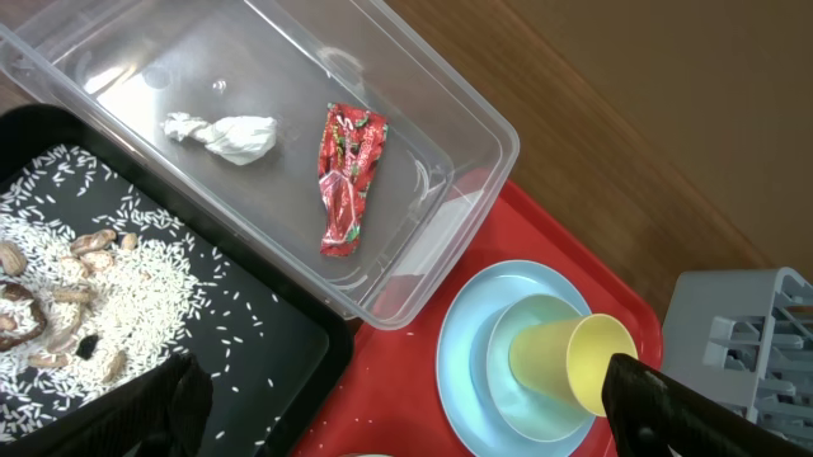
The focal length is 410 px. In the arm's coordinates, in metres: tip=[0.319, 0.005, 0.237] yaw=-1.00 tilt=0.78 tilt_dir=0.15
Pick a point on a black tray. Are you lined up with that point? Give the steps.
Black tray: at (300, 354)
Spot straight below the gripper: (286, 343)
Error right in the image ≈ 0.011 m
Error up in the image ≈ -0.008 m
Image right, in the arm's axes = (cos(yaw), sin(yaw)) = (cos(-1.00), sin(-1.00)) = (0.540, -0.841)
Image up, in the arm's axes = (-sin(yaw), cos(yaw)) = (0.841, 0.540)
Move = error right × image right + error up × image up = 0.011 × (0.540, -0.841) + (-0.008) × (0.841, 0.540) = (-0.001, -0.014) m
Goal = tip + move = (0.319, 0.005) + (-0.001, -0.014) = (0.318, -0.009) m
Length of the move = √((-0.001)² + (-0.014)²) = 0.014 m
Lined up (within 0.02 m)? 0.014 < 0.02, so yes
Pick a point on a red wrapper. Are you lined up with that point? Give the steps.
Red wrapper: at (353, 137)
Spot straight below the gripper: (286, 343)
Error right in the image ≈ 0.042 m
Error up in the image ≈ 0.173 m
Image right, in the arm's axes = (cos(yaw), sin(yaw)) = (cos(-1.00), sin(-1.00)) = (0.540, -0.841)
Image up, in the arm's axes = (-sin(yaw), cos(yaw)) = (0.841, 0.540)
Move = error right × image right + error up × image up = 0.042 × (0.540, -0.841) + 0.173 × (0.841, 0.540) = (0.168, 0.058) m
Goal = tip + move = (0.319, 0.005) + (0.168, 0.058) = (0.487, 0.063) m
Length of the move = √(0.168² + 0.058²) = 0.178 m
Lined up (within 0.02 m)? 0.178 ≥ 0.02, so no
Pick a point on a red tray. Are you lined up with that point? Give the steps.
Red tray: at (382, 418)
Spot straight below the gripper: (286, 343)
Error right in the image ≈ 0.081 m
Error up in the image ≈ -0.059 m
Image right, in the arm's axes = (cos(yaw), sin(yaw)) = (cos(-1.00), sin(-1.00)) = (0.540, -0.841)
Image up, in the arm's axes = (-sin(yaw), cos(yaw)) = (0.841, 0.540)
Move = error right × image right + error up × image up = 0.081 × (0.540, -0.841) + (-0.059) × (0.841, 0.540) = (-0.006, -0.100) m
Goal = tip + move = (0.319, 0.005) + (-0.006, -0.100) = (0.313, -0.095) m
Length of the move = √((-0.006)² + (-0.100)²) = 0.100 m
Lined up (within 0.02 m)? 0.100 ≥ 0.02, so no
